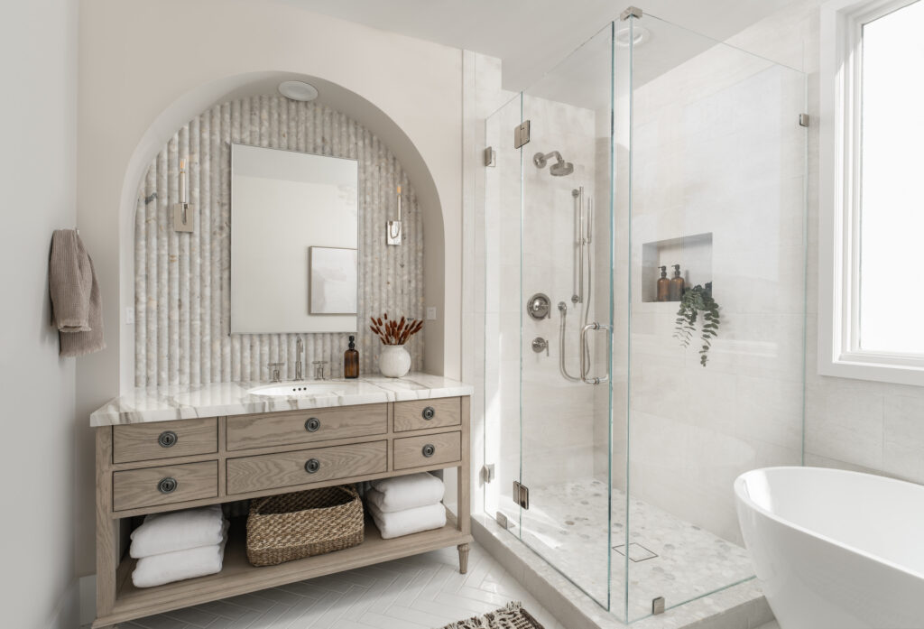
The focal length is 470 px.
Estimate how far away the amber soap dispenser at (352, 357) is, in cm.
246.7
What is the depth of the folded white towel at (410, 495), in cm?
219.5
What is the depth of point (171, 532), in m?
1.775
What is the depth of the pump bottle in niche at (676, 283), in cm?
183.9
